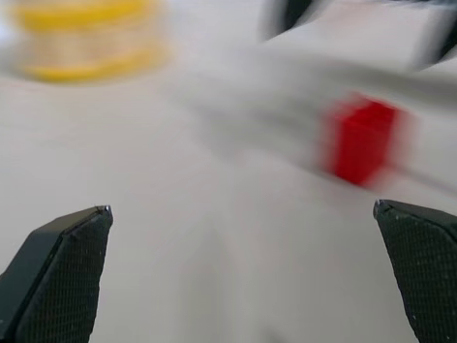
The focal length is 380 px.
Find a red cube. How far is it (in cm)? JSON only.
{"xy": [362, 140], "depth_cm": 20.8}
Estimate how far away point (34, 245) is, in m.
0.072
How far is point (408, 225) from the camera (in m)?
0.086
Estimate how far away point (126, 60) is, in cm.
41.6
